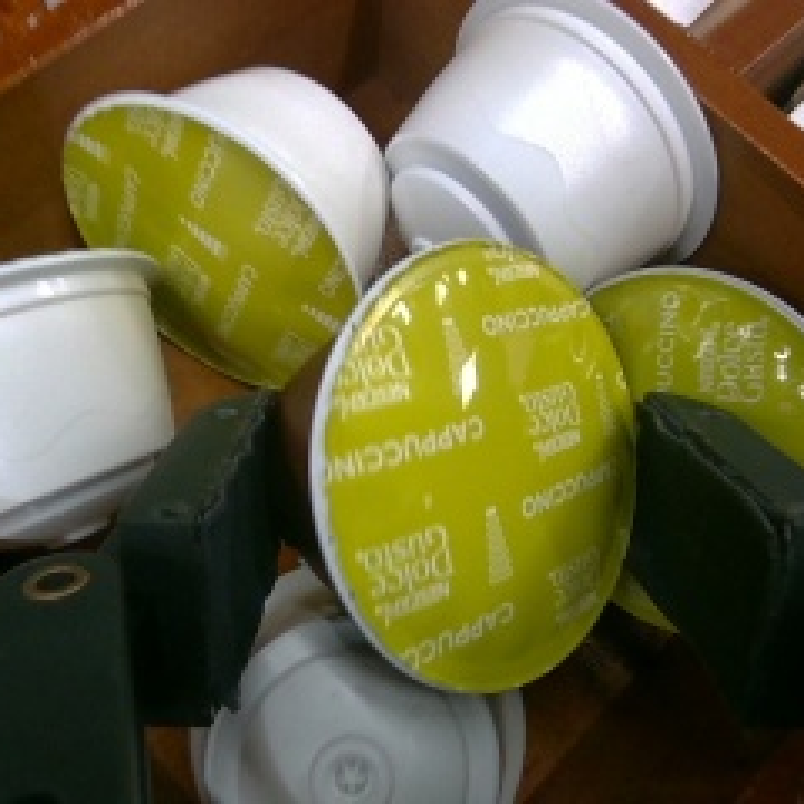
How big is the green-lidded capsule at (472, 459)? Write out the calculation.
Real size ~ 4.8 cm
Opposite edges: (472, 239), (472, 691)
Size in the image = 691 - 239 = 452 px
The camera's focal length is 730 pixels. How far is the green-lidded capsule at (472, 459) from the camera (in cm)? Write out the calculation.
Distance = focal length * real size / size in the image = 730 * 4.8 / 452 = 7.8 cm
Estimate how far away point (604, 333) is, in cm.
8.8
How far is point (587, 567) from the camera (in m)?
0.083
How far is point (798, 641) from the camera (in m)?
0.063
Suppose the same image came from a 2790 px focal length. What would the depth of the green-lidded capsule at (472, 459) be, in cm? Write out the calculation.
Distance = focal length * real size / size in the image = 2790 * 4.8 / 452 = 29.6 cm
